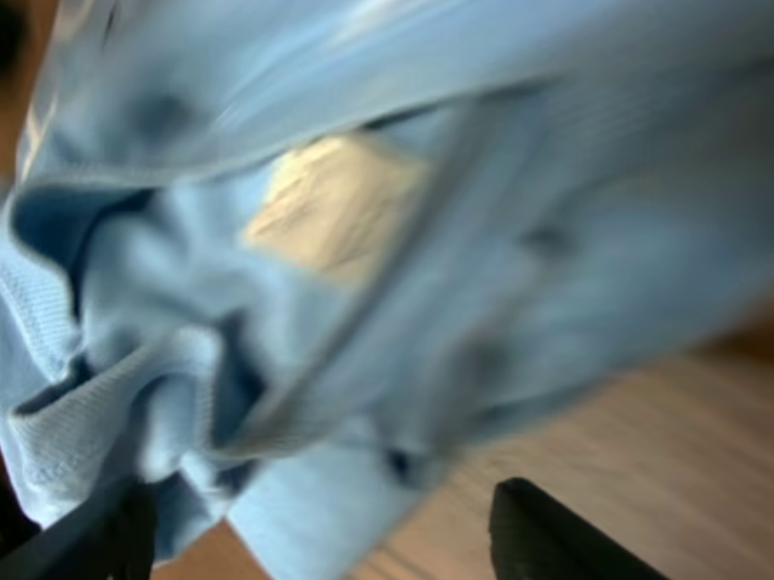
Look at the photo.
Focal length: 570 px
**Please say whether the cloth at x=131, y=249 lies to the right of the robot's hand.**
nope

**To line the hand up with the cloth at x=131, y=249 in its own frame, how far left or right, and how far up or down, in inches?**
1.9 in left, 0.9 in up

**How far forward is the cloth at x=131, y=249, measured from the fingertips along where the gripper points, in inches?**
roughly 2.5 in

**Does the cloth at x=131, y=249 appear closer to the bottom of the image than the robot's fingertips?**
nope

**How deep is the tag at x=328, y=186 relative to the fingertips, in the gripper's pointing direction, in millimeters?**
roughly 36 mm

